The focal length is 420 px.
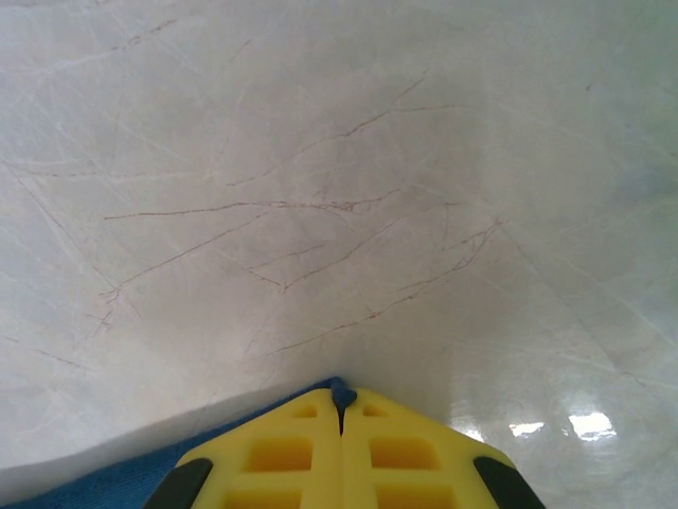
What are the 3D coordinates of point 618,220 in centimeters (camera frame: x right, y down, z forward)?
(5.2, -0.7, 7.5)

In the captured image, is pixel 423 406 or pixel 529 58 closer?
pixel 529 58

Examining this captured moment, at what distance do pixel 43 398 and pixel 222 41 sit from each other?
9.9 cm

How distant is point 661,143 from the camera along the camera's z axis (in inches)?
2.79

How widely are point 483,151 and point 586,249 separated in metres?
0.027

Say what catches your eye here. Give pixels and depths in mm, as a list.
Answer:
- navy cloth (117, 477): 109 mm

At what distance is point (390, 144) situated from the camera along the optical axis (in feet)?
0.255

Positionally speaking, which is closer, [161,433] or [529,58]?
[529,58]

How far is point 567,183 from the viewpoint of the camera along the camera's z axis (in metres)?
0.075

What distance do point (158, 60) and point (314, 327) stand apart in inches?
2.42

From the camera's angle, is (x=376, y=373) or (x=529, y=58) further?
(x=376, y=373)

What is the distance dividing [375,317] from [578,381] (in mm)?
44

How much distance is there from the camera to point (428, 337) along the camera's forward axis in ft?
0.286

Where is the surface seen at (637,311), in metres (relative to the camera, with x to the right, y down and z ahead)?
(0.058, 0.011, 0.079)

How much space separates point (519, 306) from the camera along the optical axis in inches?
3.25

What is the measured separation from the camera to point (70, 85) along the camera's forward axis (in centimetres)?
8.3

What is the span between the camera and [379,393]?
9.2 cm

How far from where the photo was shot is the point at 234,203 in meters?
0.085
